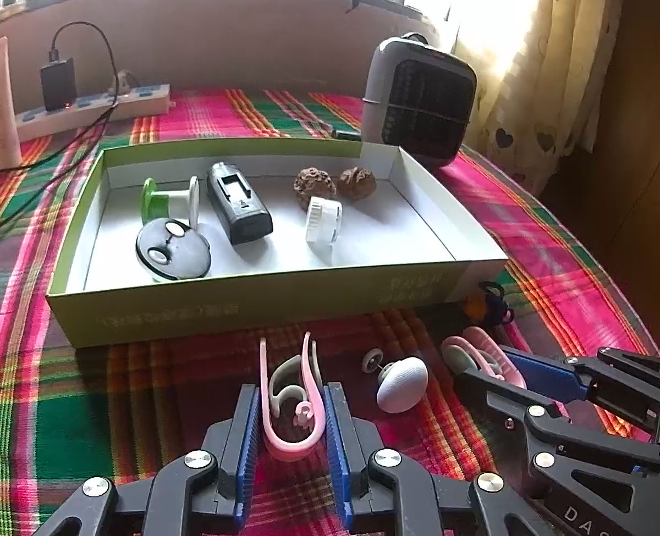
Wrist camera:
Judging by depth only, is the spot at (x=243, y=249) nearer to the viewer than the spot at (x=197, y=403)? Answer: No.
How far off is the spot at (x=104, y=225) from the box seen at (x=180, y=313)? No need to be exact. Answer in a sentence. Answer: Measured point to point, the box seen at (x=180, y=313) and the spot at (x=104, y=225) are 11 cm apart.
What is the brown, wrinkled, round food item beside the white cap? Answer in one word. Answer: Walnut
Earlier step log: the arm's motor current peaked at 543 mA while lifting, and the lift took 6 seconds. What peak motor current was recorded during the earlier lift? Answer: 543 mA
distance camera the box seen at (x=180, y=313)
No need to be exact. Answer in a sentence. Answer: The box seen at (x=180, y=313) is at a depth of 12 cm.
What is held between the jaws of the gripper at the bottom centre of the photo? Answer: It is holding a pink and grey plastic clip.
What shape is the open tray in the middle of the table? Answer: Rectangular
